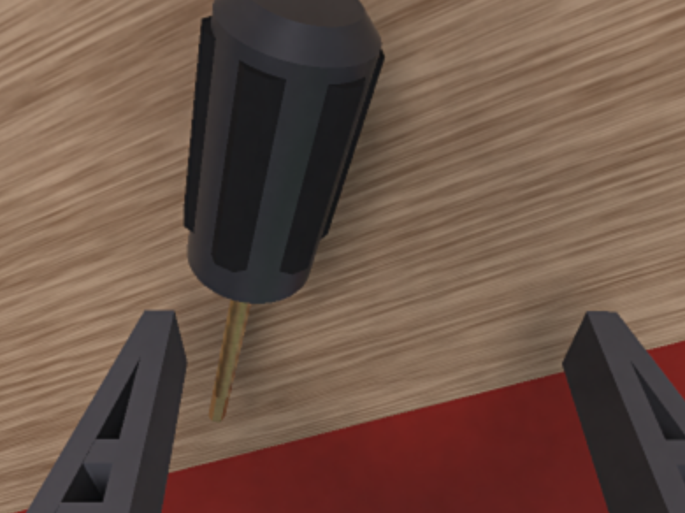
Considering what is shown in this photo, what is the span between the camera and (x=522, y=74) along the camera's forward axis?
92 millimetres

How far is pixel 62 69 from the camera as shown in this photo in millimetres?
87

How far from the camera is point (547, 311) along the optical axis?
0.13 meters

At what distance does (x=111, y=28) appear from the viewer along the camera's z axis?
8.3 cm

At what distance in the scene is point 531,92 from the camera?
0.09m

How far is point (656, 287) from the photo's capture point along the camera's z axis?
127 millimetres

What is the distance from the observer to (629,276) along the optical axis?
124mm

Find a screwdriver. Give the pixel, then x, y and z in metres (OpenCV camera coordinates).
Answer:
(273, 139), at (-0.008, -0.013, 0.072)
